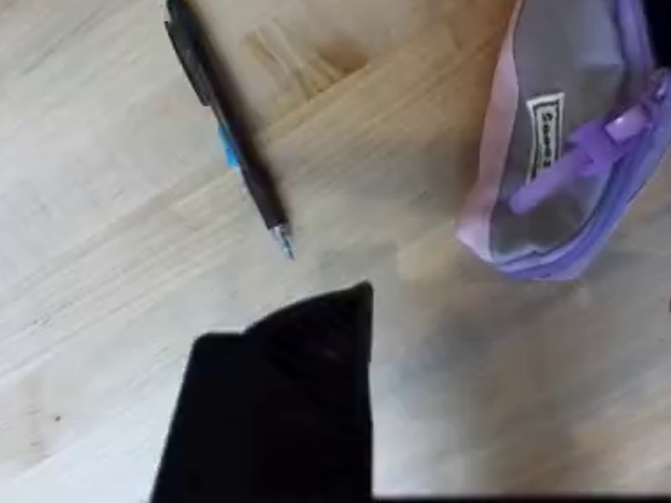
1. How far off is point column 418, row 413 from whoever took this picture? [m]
Roughly 0.346 m.
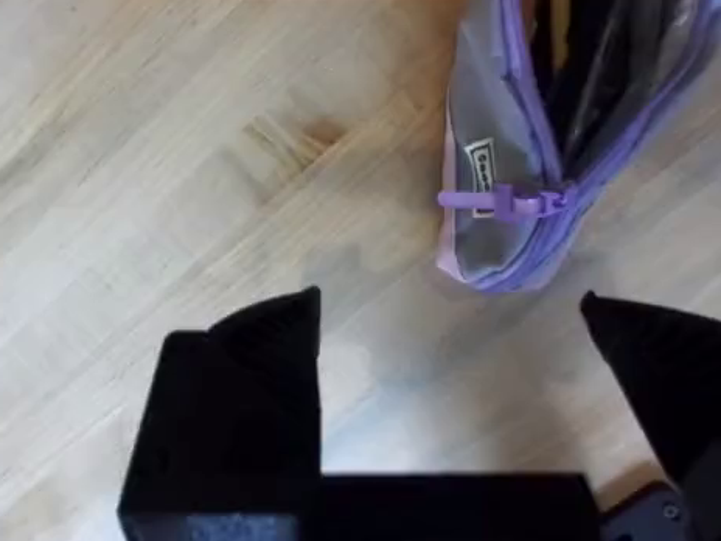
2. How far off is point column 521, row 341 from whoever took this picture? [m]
Roughly 0.365 m.
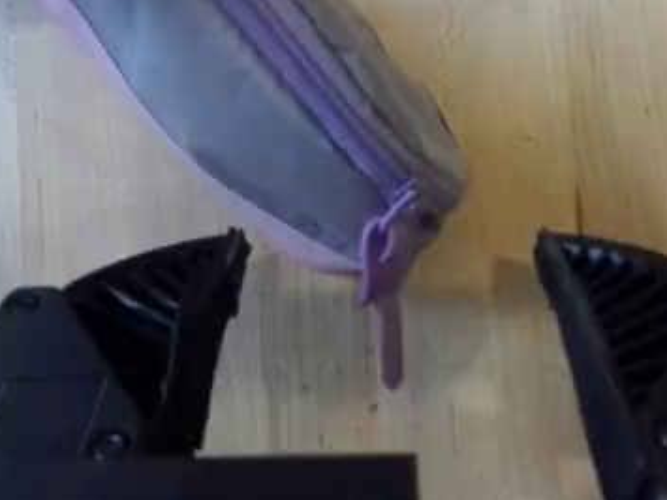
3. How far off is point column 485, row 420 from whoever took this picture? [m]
Roughly 0.284 m.
